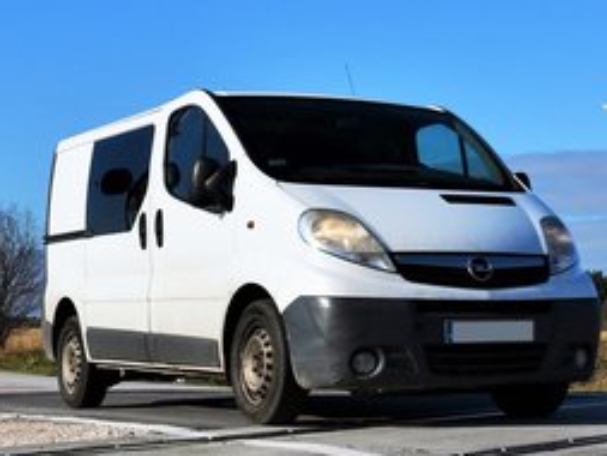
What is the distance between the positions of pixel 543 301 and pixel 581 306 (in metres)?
0.38

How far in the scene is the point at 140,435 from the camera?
28.3 feet

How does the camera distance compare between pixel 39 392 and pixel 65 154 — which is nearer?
pixel 65 154

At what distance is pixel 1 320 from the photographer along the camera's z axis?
179 ft

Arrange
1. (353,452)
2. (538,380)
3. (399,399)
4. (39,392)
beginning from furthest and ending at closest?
(39,392)
(399,399)
(538,380)
(353,452)

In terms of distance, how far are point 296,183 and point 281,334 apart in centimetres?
92

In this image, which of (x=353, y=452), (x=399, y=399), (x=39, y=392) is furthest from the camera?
(x=39, y=392)

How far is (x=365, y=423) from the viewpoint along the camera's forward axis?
9.01m

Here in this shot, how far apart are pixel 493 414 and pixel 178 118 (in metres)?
3.00

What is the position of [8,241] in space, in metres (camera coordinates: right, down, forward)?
(-11.37, 0.51, 55.06)

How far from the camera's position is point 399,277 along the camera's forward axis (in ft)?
27.0

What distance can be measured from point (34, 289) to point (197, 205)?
47043 mm

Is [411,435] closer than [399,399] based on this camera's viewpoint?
Yes

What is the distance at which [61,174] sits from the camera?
12.0 metres

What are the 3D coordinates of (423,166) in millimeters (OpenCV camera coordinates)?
(785, -400, 9296)

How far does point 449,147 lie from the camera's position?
9619mm

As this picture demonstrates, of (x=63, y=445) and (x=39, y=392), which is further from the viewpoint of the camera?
(x=39, y=392)

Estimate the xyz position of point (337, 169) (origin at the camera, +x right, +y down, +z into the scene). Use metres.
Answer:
(0.21, -0.37, 8.91)

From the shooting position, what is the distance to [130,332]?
10.3m

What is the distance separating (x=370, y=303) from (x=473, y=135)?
2.22 m

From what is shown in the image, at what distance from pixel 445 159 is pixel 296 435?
2.34m

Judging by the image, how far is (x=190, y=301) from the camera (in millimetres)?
9397

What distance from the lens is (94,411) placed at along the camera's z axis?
1116 centimetres
